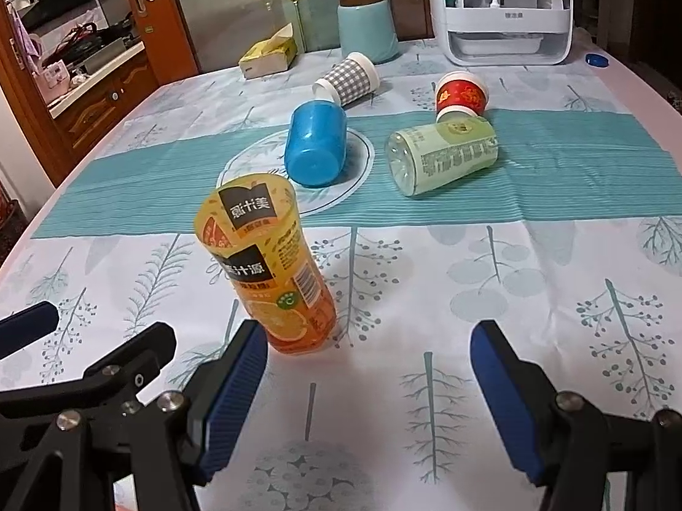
Along the image's horizontal, which way should someone push the red-and-white cup at (x=461, y=91) to move it toward the blue cup at (x=317, y=129), left or right?
left

If a person has spotted the red-and-white cup at (x=461, y=91), is looking leftward in the picture the right advice for finding the blue cup at (x=317, y=129)?
yes

